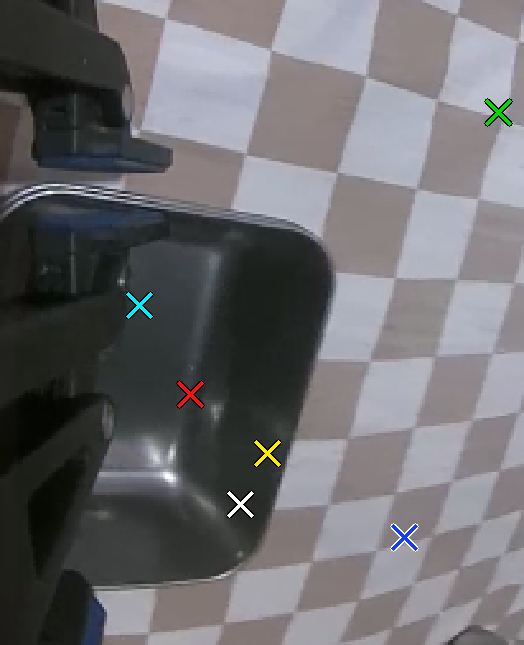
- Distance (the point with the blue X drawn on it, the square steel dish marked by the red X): 167 millimeters
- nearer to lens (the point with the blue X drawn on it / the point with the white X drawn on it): the point with the white X drawn on it
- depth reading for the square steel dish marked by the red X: 241 millimeters
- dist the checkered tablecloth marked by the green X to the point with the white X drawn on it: 198 millimeters
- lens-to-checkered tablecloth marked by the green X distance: 261 millimeters
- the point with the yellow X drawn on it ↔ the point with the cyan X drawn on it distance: 67 millimeters
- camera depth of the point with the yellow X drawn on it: 220 millimeters
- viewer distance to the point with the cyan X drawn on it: 222 millimeters
